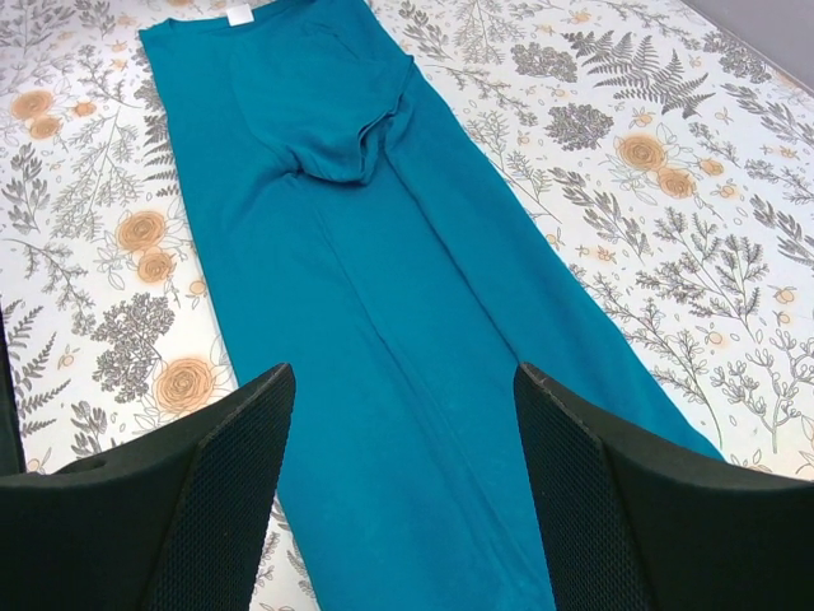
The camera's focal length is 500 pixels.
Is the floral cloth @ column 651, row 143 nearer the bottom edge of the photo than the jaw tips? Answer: No.
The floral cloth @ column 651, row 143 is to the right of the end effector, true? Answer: yes
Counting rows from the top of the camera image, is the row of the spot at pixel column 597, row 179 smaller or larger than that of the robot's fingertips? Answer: Smaller.
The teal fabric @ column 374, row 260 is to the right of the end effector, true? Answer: no
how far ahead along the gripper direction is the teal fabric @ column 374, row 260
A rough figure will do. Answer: 19 centimeters.
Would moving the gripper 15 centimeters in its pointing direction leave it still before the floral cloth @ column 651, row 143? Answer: yes
